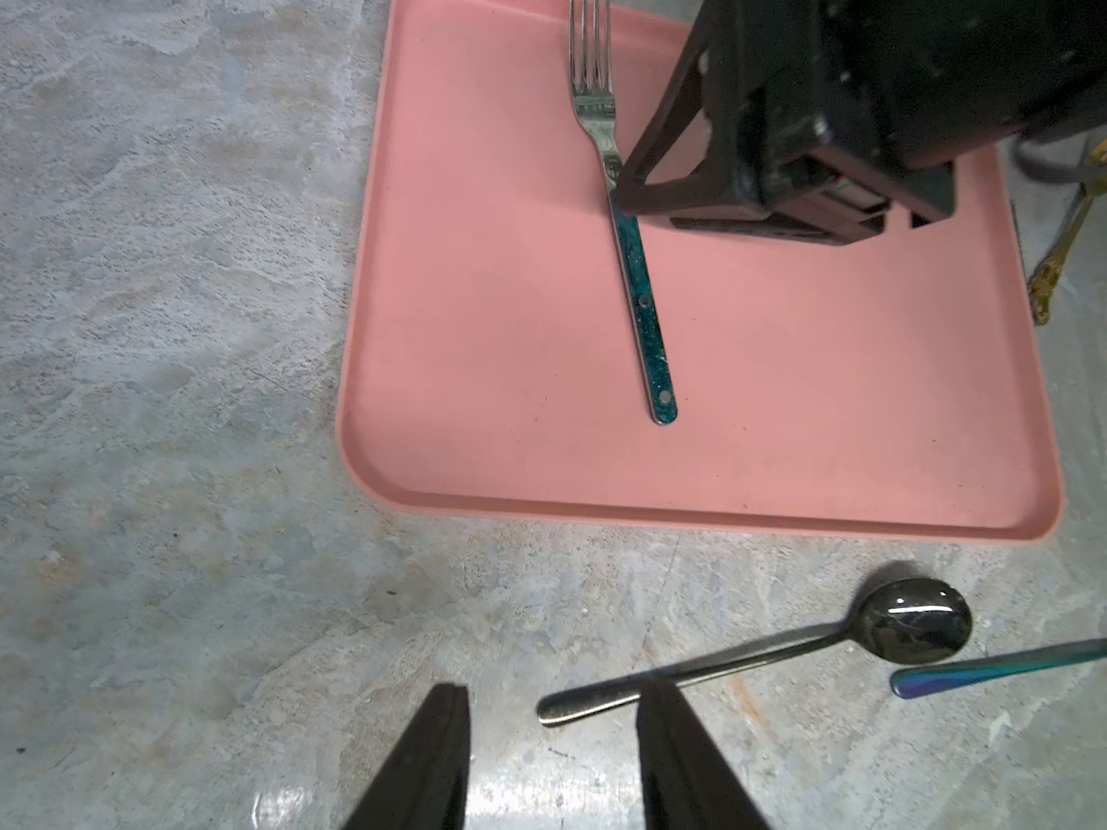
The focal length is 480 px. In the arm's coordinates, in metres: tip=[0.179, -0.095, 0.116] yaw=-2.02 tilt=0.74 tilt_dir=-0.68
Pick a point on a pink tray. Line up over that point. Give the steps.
Pink tray: at (863, 418)
Spot straight below the gripper: (503, 626)
Error right in the image ≈ 0.190 m
Error up in the image ≈ 0.093 m
Image right, in the arm's axes = (cos(yaw), sin(yaw)) = (cos(-2.02), sin(-2.02)) = (-0.434, -0.901)
Image up, in the arm's axes = (-sin(yaw), cos(yaw)) = (0.901, -0.434)
Move = error right × image right + error up × image up = 0.190 × (-0.434, -0.901) + 0.093 × (0.901, -0.434) = (0.001, -0.212) m
Goal = tip + move = (0.179, -0.095) + (0.001, -0.212) = (0.180, -0.307) m
Distance to move = √(0.001² + (-0.212)²) = 0.212 m
Already lined up (within 0.02 m)? 0.212 ≥ 0.02, so no
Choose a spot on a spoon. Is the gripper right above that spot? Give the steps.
Spoon: at (911, 623)
Spot straight below the gripper: (503, 626)
Error right in the image ≈ 0.186 m
Error up in the image ≈ -0.002 m
Image right, in the arm's axes = (cos(yaw), sin(yaw)) = (cos(-2.02), sin(-2.02)) = (-0.434, -0.901)
Image up, in the arm's axes = (-sin(yaw), cos(yaw)) = (0.901, -0.434)
Move = error right × image right + error up × image up = 0.186 × (-0.434, -0.901) + (-0.002) × (0.901, -0.434) = (-0.083, -0.167) m
Goal = tip + move = (0.179, -0.095) + (-0.083, -0.167) = (0.096, -0.262) m
Distance to move = √((-0.083)² + (-0.167)²) = 0.186 m
Lined up (within 0.02 m)? 0.186 ≥ 0.02, so no
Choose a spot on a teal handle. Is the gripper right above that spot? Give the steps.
Teal handle: at (915, 682)
Spot straight below the gripper: (503, 626)
Error right in the image ≈ 0.201 m
Error up in the image ≈ -0.030 m
Image right, in the arm's axes = (cos(yaw), sin(yaw)) = (cos(-2.02), sin(-2.02)) = (-0.434, -0.901)
Image up, in the arm's axes = (-sin(yaw), cos(yaw)) = (0.901, -0.434)
Move = error right × image right + error up × image up = 0.201 × (-0.434, -0.901) + (-0.030) × (0.901, -0.434) = (-0.114, -0.168) m
Goal = tip + move = (0.179, -0.095) + (-0.114, -0.168) = (0.065, -0.263) m
Distance to move = √((-0.114)² + (-0.168)²) = 0.203 m
Lined up (within 0.02 m)? 0.203 ≥ 0.02, so no
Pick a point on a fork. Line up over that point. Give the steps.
Fork: at (588, 66)
Spot straight below the gripper: (503, 626)
Error right in the image ≈ 0.038 m
Error up in the image ≈ 0.270 m
Image right, in the arm's axes = (cos(yaw), sin(yaw)) = (cos(-2.02), sin(-2.02)) = (-0.434, -0.901)
Image up, in the arm's axes = (-sin(yaw), cos(yaw)) = (0.901, -0.434)
Move = error right × image right + error up × image up = 0.038 × (-0.434, -0.901) + 0.270 × (0.901, -0.434) = (0.227, -0.151) m
Goal = tip + move = (0.179, -0.095) + (0.227, -0.151) = (0.406, -0.246) m
Distance to move = √(0.227² + (-0.151)²) = 0.273 m
Already lined up (within 0.02 m)? 0.273 ≥ 0.02, so no
